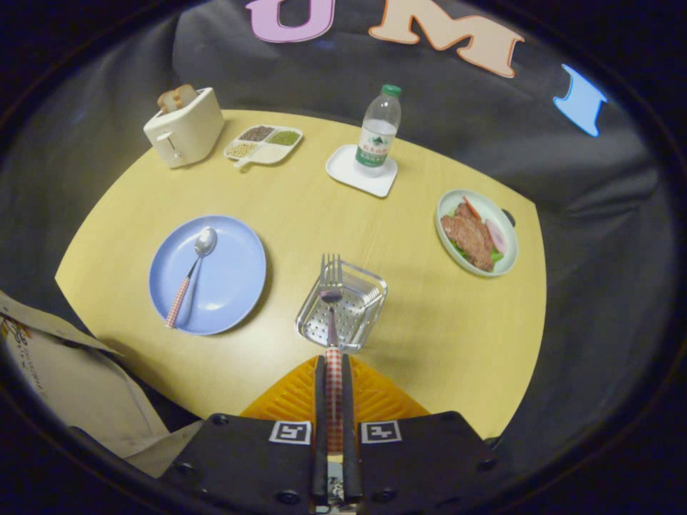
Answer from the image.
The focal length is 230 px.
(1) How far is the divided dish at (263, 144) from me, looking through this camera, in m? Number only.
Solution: 0.46
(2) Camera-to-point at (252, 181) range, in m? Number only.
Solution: 0.43
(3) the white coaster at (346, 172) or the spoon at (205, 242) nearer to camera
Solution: spoon
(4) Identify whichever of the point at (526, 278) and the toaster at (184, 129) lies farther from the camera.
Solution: point at (526, 278)
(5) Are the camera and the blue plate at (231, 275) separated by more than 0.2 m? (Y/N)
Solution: Y
